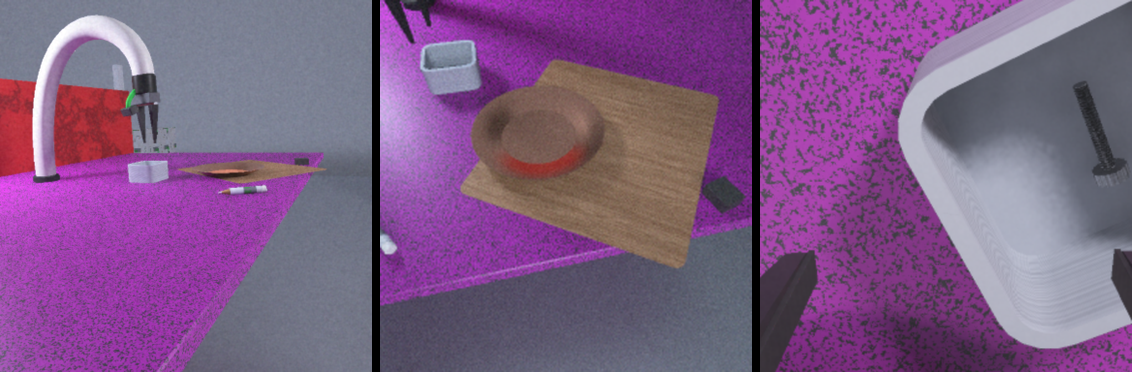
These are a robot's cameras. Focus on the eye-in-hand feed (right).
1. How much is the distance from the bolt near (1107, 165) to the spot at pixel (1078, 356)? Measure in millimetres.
It's about 109 mm.
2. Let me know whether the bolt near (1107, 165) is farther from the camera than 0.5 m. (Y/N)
N.
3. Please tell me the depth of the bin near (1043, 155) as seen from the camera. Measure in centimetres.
It's roughly 22.0 cm from the lens.
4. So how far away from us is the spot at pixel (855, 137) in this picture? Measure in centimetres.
Close to 22.2 cm.
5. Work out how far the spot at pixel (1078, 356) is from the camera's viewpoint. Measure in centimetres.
Around 26.6 cm.
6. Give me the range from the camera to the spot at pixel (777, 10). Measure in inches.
I'd estimate 7.9 in.
